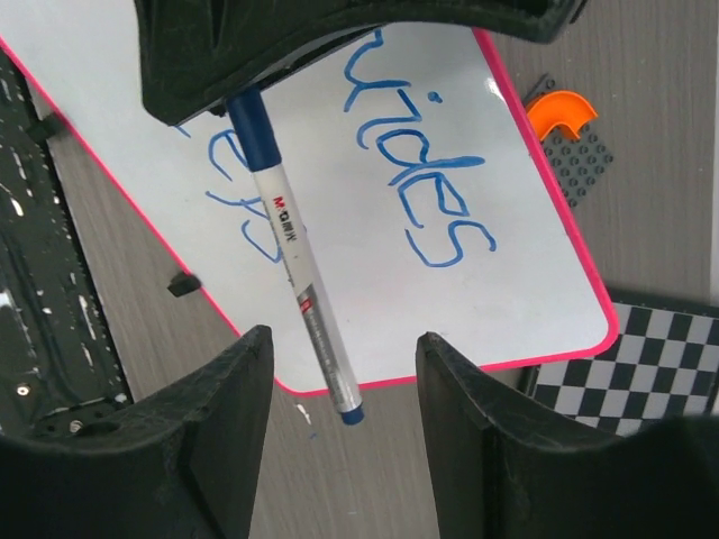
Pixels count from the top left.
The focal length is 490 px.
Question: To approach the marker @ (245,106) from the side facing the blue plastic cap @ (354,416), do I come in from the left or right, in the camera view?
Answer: Right

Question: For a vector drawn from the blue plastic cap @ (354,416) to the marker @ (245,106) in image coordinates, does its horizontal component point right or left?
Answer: Left

